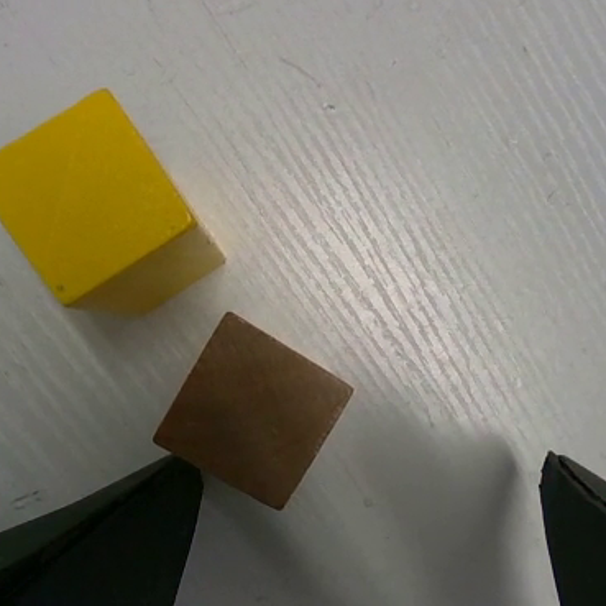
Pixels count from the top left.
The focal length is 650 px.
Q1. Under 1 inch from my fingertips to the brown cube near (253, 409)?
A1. Nope

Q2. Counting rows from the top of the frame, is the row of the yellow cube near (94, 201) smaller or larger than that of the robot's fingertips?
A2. Smaller

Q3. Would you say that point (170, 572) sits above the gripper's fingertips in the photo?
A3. Nope

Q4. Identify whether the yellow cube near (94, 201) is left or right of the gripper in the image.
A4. Left

